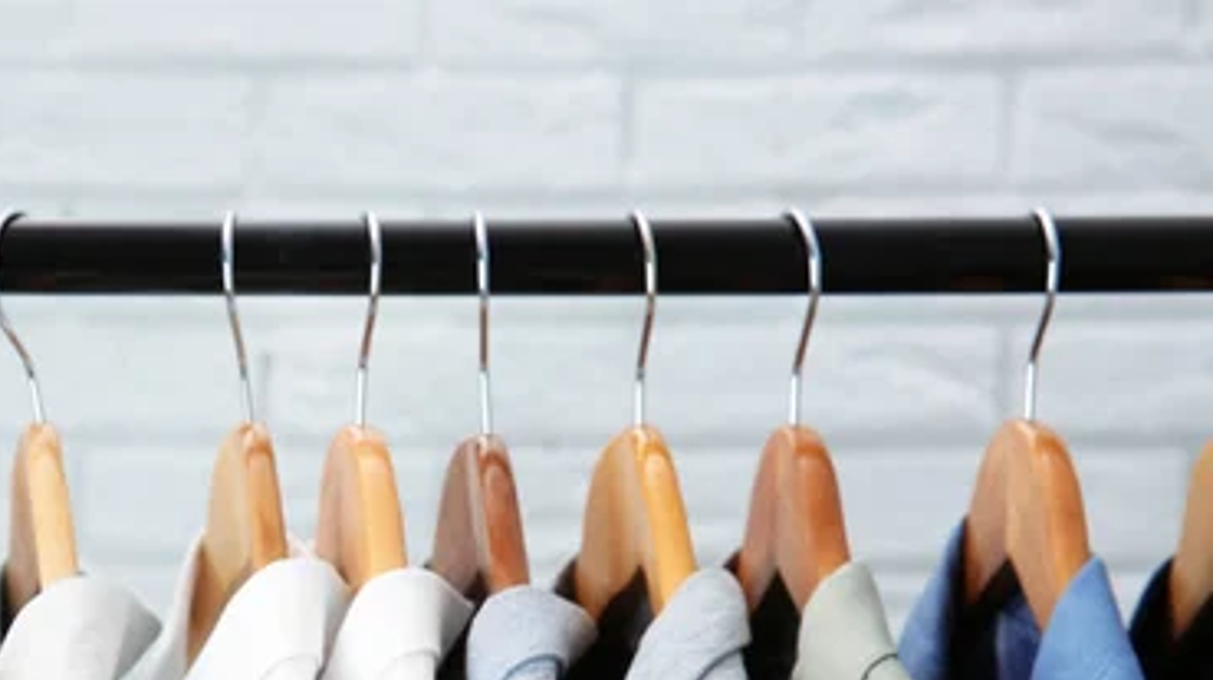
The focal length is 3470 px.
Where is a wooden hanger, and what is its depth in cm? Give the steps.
Pixel: (1027, 491)
Opposite edges: (1037, 622), (1046, 211)
Span in pixels = √((1046 - 1037)² + (622 - 211)²) = 411 px
Physical span ≈ 15.4 cm
Distance = focal length × physical span / span in pixels = 3470 × 15.4 / 411 = 130.0 cm
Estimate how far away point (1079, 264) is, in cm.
128.8
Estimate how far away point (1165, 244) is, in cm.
128.7
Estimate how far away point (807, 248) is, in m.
1.28
